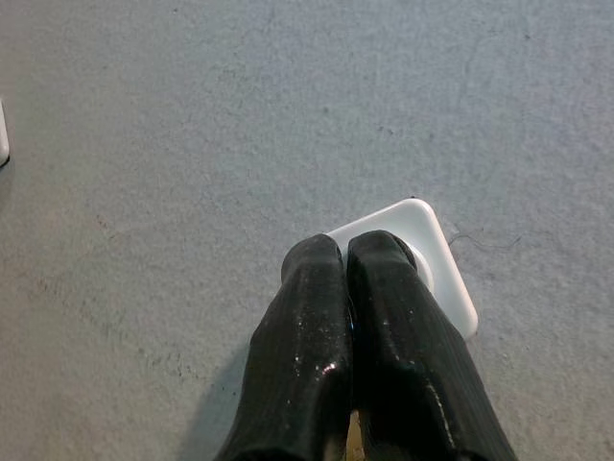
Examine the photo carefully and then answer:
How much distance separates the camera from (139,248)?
0.17 meters

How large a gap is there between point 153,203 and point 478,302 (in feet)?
0.45

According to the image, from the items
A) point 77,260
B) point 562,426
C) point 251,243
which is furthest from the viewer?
point 77,260

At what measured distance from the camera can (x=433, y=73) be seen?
122 mm

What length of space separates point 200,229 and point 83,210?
79 mm

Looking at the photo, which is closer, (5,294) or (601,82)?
(601,82)

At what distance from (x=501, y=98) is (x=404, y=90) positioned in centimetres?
2.9

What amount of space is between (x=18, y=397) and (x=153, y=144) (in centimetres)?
15.1

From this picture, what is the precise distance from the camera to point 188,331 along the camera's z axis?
0.511 feet

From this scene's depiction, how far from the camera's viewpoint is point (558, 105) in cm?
10.6

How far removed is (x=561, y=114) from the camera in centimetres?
10.5

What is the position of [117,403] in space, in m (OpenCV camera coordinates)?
(-0.083, 0.078, 0.169)

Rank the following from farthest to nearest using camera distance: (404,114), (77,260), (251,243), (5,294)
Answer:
(5,294) → (77,260) → (251,243) → (404,114)

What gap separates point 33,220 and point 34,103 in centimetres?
7.2

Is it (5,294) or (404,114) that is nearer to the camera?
(404,114)

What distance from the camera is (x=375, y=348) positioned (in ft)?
0.20

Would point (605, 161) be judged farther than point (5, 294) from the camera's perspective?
No

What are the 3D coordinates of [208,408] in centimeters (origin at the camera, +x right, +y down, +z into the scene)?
(-3.7, 6.9, 14.7)

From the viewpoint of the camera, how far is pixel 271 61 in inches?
5.97

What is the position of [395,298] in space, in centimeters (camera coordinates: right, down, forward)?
(1.5, 1.2, 6.7)

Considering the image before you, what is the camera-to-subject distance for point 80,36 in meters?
0.22

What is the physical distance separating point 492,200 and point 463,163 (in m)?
0.01

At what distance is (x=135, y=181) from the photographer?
18.1cm
